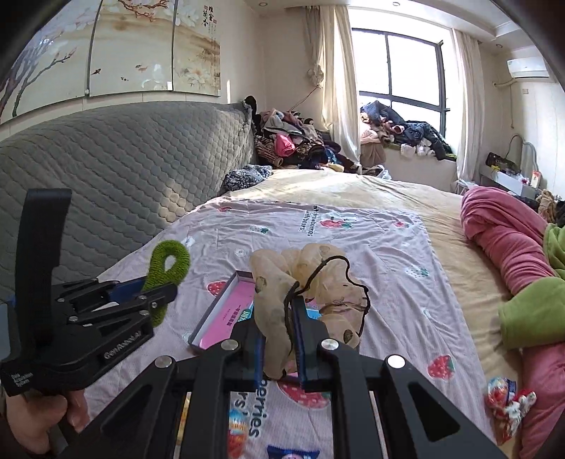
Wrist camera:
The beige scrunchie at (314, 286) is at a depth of 117 mm.
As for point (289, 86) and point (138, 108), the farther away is point (289, 86).
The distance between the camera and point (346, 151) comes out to 2159 mm.
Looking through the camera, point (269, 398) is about 291 mm away.
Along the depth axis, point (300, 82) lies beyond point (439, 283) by 1607 mm.
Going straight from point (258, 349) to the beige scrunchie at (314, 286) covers 50 mm.
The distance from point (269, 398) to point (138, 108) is 1147 mm.
